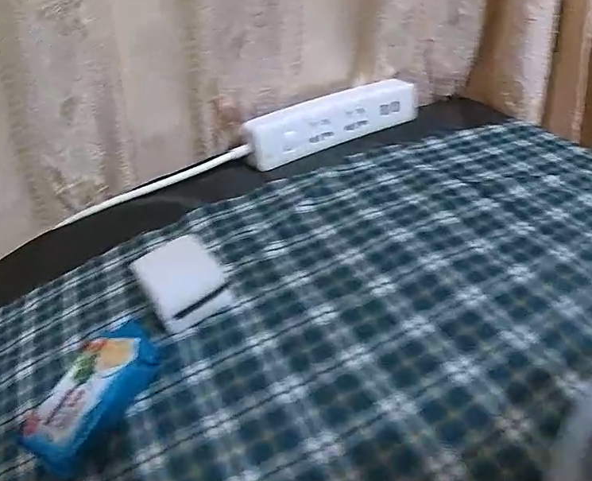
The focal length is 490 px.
How far from the camera would you say the spot at pixel [354, 80] is? I need it in mm. A rough figure will do.
502
How far from the camera would you say the spot at pixel [223, 450] is? I need it in mm. A rough figure will do.
210
How far from the camera would you say the blue snack packet @ [93, 403] is? I need it in mm. A rough figure will do.
223
How far from the camera would you say the small white box @ [184, 280] is? I need it in mm. A rough figure will do.
284
How far from the camera would you say the white power strip @ [331, 122] is? I need it in mm. A rough figure will do.
477
